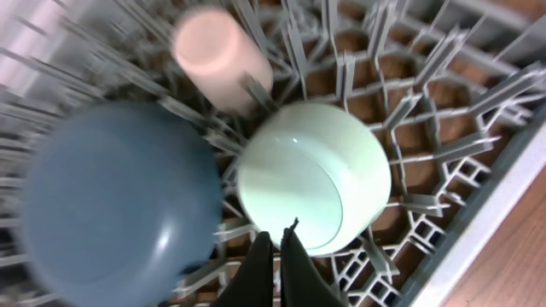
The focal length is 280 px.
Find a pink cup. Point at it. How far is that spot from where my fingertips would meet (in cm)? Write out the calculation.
Where the fingertips would meet: pixel (269, 253), depth ≈ 9.5 cm
Pink cup: pixel (217, 55), depth ≈ 21.1 cm
Forward = object depth − fingertip depth = 21.1 − 9.5 = 11.6 cm
Right of the fingertips ≈ -4.1 cm
Down from the fingertips ≈ -10.9 cm
Distance = √(forward² + right² + down²) = √(11.6² + (-4.1)² + (-10.9)²) = 16.4 cm
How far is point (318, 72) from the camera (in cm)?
30.1
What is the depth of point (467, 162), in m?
0.247
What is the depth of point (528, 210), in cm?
24.4
